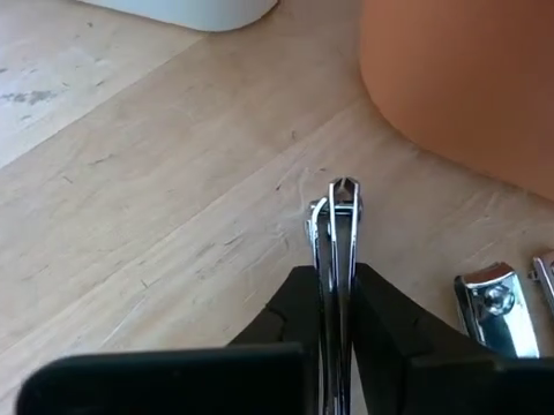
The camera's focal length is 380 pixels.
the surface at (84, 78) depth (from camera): 11.3 centimeters
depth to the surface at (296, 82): 11.1 centimeters
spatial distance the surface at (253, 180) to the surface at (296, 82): 3.2 centimeters
